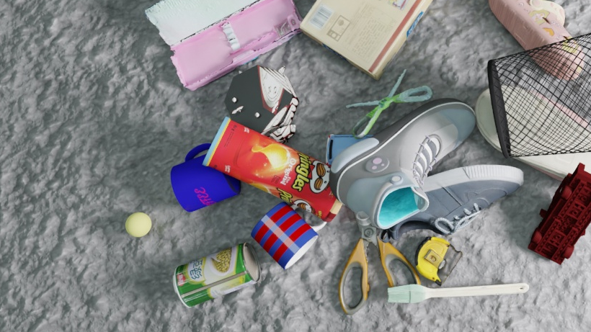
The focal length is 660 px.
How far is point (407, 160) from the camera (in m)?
0.908
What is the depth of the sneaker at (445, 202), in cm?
101.0
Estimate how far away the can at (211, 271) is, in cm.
104.4
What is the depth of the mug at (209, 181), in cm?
107.6
